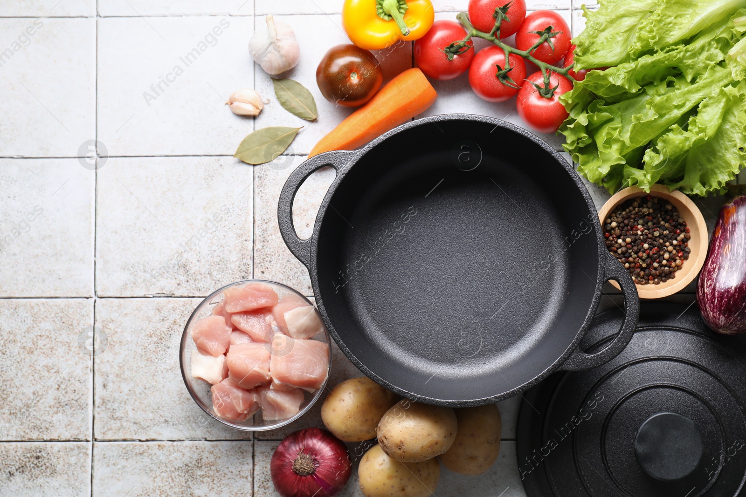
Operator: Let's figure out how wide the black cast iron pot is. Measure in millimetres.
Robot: roughly 313 mm
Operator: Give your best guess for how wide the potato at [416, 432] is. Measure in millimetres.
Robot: roughly 58 mm
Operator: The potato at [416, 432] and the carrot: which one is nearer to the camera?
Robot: the potato
